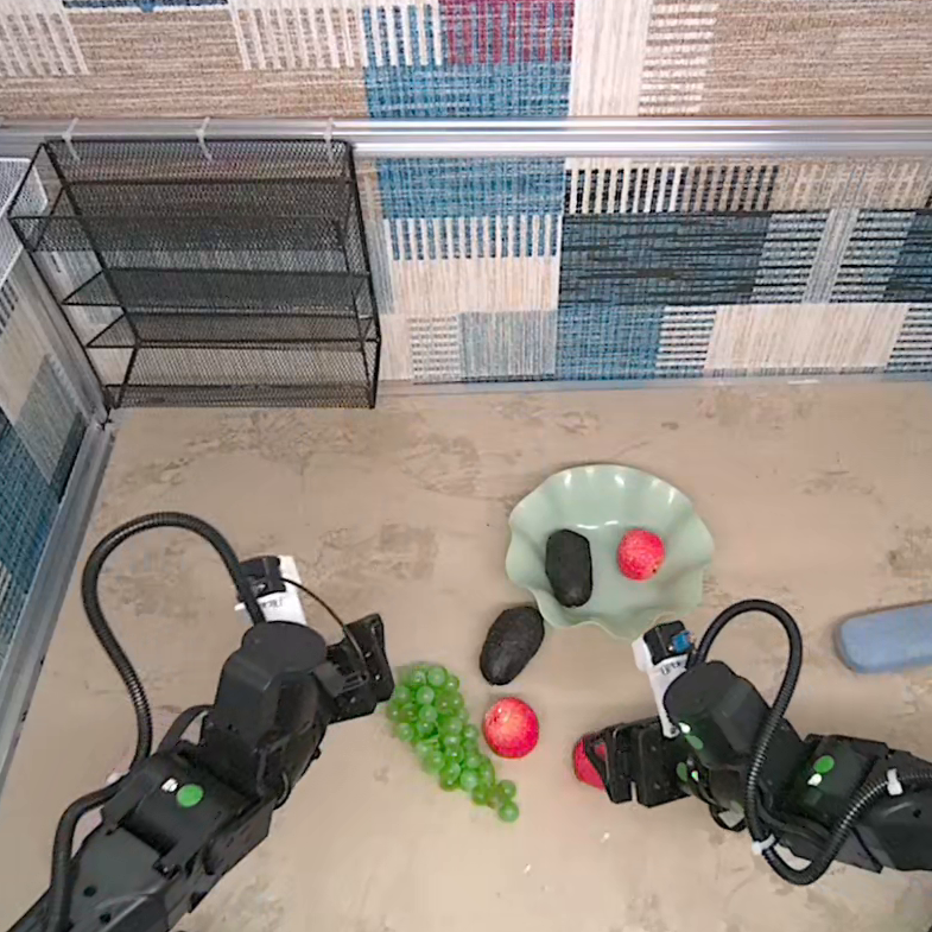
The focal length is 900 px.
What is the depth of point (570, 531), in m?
1.04
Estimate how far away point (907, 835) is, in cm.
57.1
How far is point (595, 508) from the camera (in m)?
1.07
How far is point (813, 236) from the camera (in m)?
1.11
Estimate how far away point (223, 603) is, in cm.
103.4
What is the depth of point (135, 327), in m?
1.16
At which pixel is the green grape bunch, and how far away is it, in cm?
(425, 705), 88.7 cm
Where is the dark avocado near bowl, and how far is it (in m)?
(514, 636), 0.933 m
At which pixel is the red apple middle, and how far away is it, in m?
(511, 727), 0.876 m
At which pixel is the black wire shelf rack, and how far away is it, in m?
(188, 273), 1.124 m
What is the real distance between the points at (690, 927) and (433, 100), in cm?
85.1
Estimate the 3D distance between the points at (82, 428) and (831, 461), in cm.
101.3
